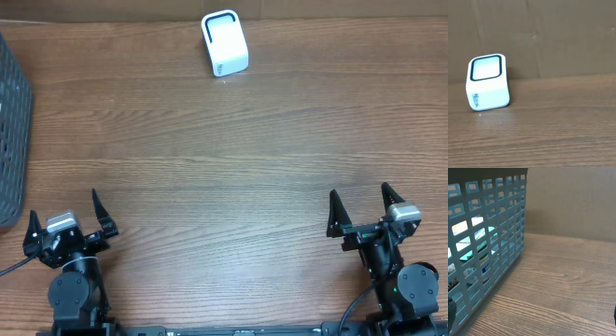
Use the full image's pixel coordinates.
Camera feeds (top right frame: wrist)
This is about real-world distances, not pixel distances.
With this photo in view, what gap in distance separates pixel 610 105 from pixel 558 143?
5.70 inches

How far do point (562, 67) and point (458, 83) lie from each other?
0.321 m

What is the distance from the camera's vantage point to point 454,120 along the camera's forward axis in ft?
1.723

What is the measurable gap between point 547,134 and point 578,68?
0.264 metres

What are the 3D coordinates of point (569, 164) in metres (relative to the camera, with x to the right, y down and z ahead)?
(0.055, 0.118, 0.352)

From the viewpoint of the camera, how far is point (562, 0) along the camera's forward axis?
567mm

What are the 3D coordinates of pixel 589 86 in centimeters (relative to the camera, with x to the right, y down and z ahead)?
(13.5, 0.7, 56.4)

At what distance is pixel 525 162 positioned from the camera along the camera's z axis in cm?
37.3

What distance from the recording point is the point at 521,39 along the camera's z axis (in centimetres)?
63.4

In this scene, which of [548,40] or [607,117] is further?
[548,40]

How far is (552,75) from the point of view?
2.172ft

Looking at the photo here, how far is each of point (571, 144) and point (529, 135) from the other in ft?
0.267

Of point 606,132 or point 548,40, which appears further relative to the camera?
point 548,40

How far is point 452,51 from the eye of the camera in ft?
2.290

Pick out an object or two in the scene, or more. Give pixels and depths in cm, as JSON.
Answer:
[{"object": "scanner", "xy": [488, 81], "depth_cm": 52.1}]

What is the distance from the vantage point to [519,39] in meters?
0.635

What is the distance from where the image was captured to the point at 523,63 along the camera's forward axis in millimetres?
665
